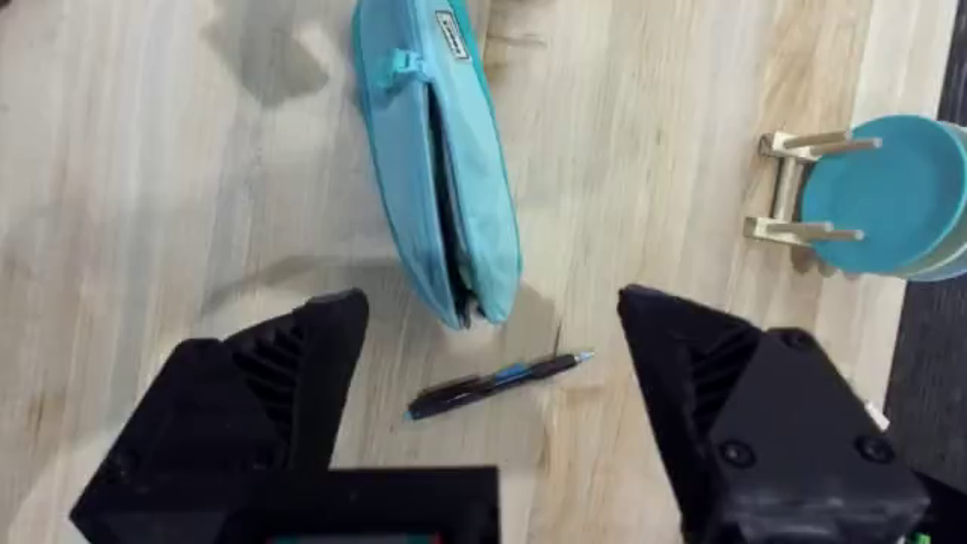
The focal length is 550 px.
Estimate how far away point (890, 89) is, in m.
0.471
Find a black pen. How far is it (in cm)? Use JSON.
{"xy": [496, 383], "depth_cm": 40.7}
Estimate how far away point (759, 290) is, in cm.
45.6
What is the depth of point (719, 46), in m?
0.434
